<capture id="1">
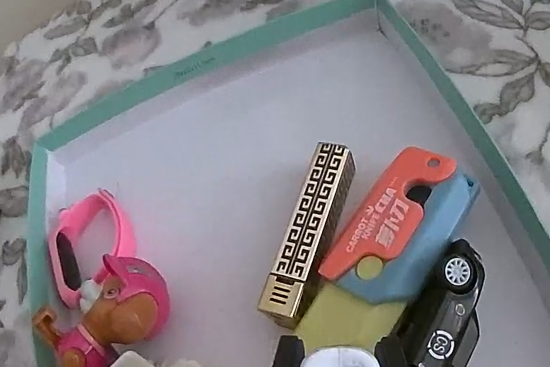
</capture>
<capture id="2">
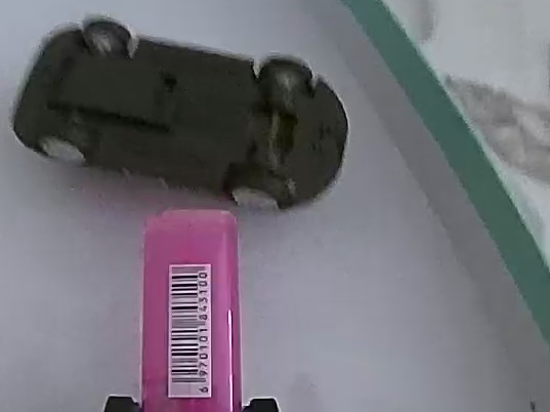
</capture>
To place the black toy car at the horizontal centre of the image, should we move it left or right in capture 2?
right
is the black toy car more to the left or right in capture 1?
right
